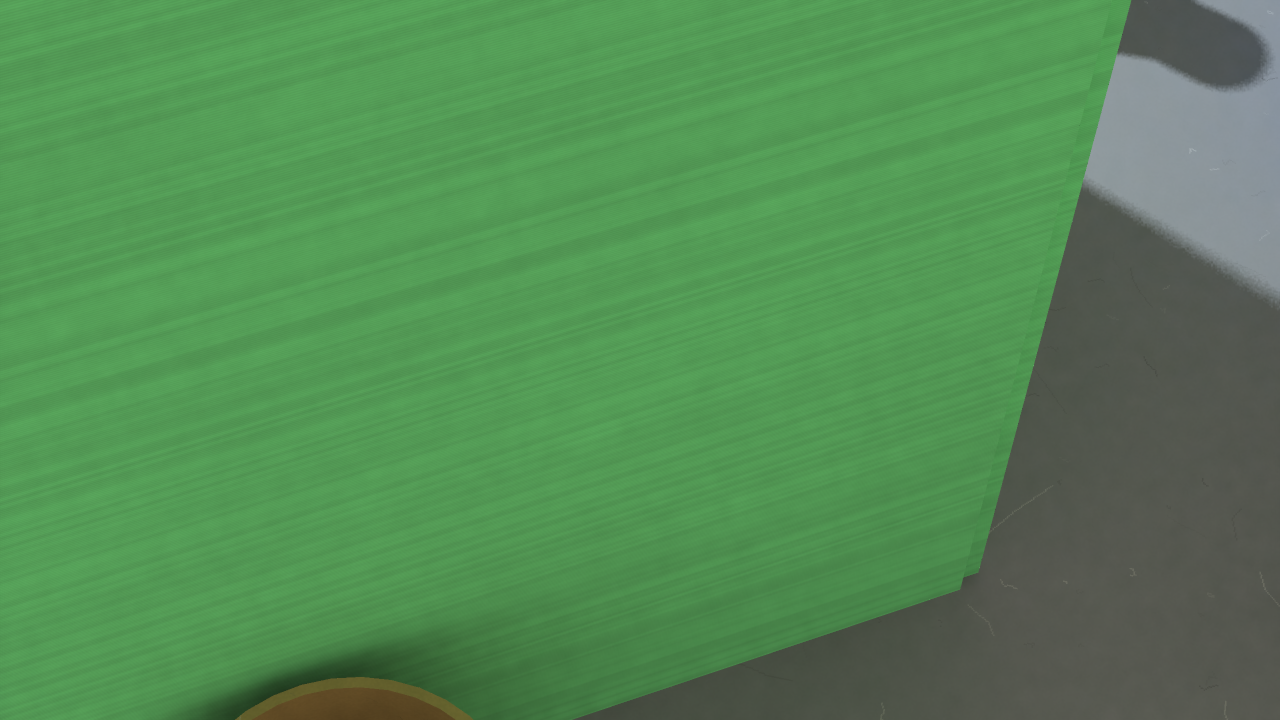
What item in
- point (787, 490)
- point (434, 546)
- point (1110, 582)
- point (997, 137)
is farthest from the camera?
point (1110, 582)

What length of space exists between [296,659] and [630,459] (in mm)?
104

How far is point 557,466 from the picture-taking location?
2.045 feet

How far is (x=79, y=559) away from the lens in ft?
1.897

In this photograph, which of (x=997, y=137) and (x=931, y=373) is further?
(x=931, y=373)

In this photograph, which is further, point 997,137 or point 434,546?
point 434,546

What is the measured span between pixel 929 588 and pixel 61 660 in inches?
10.85

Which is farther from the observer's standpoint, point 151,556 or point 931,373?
point 931,373

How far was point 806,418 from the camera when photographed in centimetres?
65.0

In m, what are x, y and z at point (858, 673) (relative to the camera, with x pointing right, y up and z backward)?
(0.066, -0.095, -0.756)

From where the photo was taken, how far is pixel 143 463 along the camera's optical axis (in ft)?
1.825

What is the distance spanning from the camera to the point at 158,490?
56.7 centimetres

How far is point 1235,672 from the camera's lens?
0.759m

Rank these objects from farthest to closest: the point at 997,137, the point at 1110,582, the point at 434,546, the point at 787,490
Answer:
the point at 1110,582 → the point at 787,490 → the point at 434,546 → the point at 997,137

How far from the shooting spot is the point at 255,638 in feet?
2.092

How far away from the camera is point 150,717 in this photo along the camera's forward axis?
2.135 feet

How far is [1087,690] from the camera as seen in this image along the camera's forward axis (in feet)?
2.475

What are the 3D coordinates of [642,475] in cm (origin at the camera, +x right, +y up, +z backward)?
(0.1, -3.0, -64.3)

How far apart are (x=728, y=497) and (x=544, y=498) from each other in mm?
60

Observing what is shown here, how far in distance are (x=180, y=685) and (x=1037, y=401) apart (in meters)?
0.307

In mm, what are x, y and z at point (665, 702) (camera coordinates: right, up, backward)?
(8, -103, -750)

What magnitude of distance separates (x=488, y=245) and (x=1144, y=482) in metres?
0.328

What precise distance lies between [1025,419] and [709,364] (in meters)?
0.225
